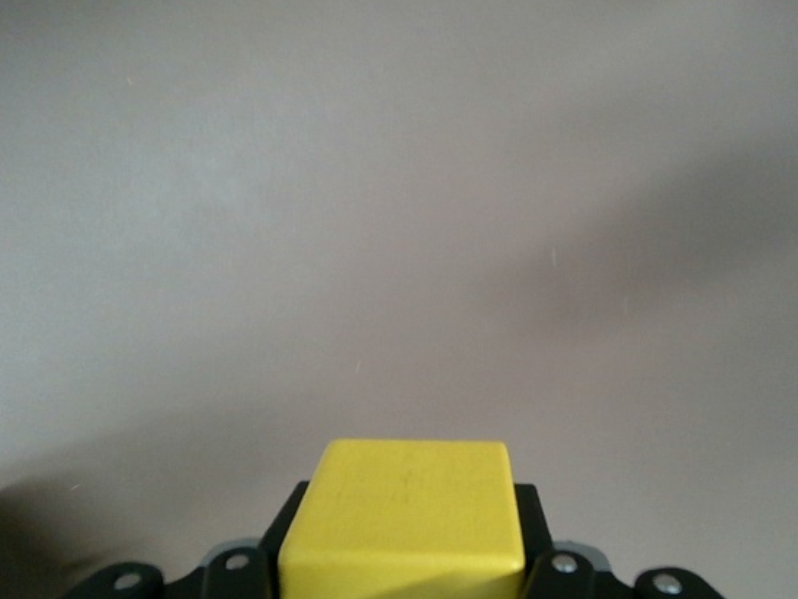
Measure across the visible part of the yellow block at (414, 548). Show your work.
Physical span ≈ 4.9 cm
Edge pixels: (282, 547), (522, 549)
Apparent span = √((522 - 282)² + (549 - 547)²) = 240 px
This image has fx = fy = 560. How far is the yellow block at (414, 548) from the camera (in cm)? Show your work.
Depth = focal length · physical span / apparent span = 560 · 4.9 / 240 = 11.4 cm
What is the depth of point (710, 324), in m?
0.427
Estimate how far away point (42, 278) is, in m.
0.419
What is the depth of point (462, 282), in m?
0.418
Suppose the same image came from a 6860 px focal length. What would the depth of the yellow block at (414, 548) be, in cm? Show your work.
Depth = focal length · physical span / apparent span = 6860 · 4.9 / 240 = 140.1 cm
